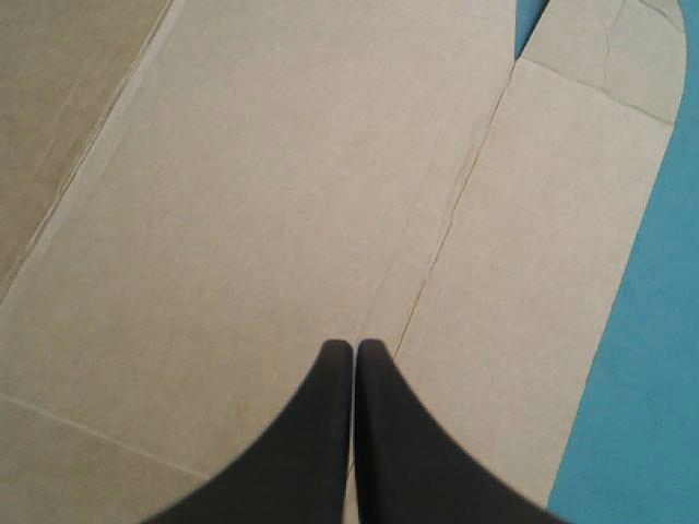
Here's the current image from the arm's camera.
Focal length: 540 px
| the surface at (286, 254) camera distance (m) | 0.28 |
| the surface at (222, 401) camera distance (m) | 0.26 |
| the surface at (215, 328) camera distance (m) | 0.27 |
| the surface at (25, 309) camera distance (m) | 0.26 |
